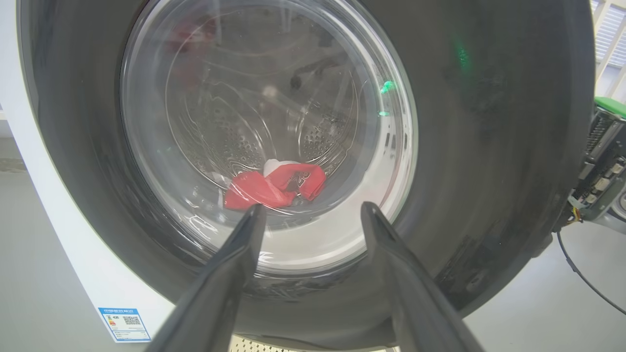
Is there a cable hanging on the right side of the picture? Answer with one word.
Yes
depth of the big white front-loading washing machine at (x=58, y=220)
around 0.307 m
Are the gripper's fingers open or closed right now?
Open
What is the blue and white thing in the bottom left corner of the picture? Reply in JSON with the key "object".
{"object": "label sticker"}
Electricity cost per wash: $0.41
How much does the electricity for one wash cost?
$0.41
